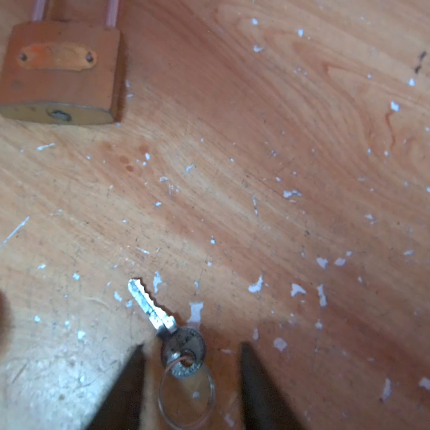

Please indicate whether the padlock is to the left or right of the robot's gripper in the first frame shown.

left

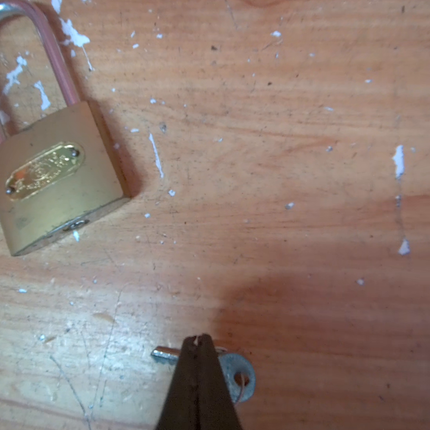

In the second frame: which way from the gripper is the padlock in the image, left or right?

left

